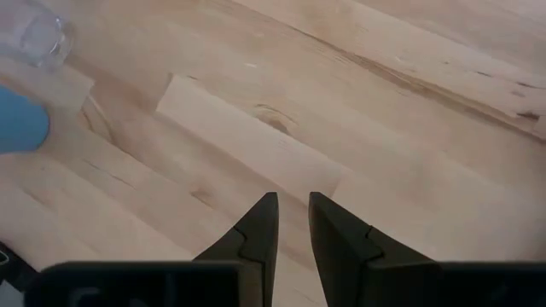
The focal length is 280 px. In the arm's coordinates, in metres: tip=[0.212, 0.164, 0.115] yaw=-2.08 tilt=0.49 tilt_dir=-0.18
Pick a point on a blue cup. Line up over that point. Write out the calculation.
Blue cup: at (23, 115)
Going straight down, the gripper lands at: (310, 191)
Offset right in the image ≈ -0.275 m
Offset up in the image ≈ 0.072 m
Image right, in the arm's axes = (cos(yaw), sin(yaw)) = (cos(-2.08), sin(-2.08)) = (-0.487, -0.873)
Image up, in the arm's axes = (-sin(yaw), cos(yaw)) = (0.873, -0.487)
Move = offset right × image right + offset up × image up = -0.275 × (-0.487, -0.873) + 0.072 × (0.873, -0.487) = (0.197, 0.205) m
Target = tip + move = (0.212, 0.164) + (0.197, 0.205) = (0.409, 0.369) m
Length of the move = √(0.197² + 0.205²) = 0.284 m
Lined up before the move (within 0.02 m)? 0.284 ≥ 0.02, so no
